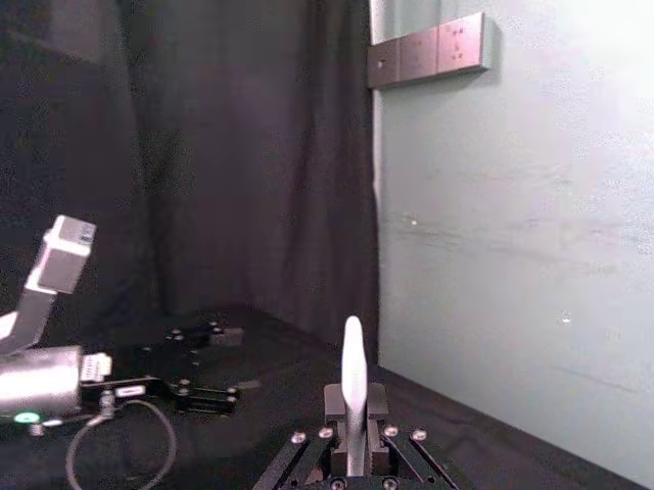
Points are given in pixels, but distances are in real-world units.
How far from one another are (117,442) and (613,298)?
73.4 cm

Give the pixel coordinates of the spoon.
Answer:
[352, 384]

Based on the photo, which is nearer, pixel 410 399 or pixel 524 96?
pixel 410 399

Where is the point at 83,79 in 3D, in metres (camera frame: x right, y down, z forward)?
(-0.411, -0.283, 0.674)

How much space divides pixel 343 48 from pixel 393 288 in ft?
1.829

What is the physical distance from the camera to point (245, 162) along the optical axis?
85.6 cm

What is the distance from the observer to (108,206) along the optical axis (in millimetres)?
740

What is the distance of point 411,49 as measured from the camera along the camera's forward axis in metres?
0.797

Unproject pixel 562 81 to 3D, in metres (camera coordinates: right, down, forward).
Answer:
(0.384, -0.268, 0.648)

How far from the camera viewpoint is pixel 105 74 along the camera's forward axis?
690 millimetres

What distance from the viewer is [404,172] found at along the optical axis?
90.2 cm

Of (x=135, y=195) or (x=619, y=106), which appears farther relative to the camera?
(x=135, y=195)

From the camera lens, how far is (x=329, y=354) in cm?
66.0

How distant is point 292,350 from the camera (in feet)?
2.226

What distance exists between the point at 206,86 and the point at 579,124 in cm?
66.4

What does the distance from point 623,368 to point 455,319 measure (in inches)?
11.81

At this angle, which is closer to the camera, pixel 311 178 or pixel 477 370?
pixel 477 370

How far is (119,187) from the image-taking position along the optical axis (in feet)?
2.436
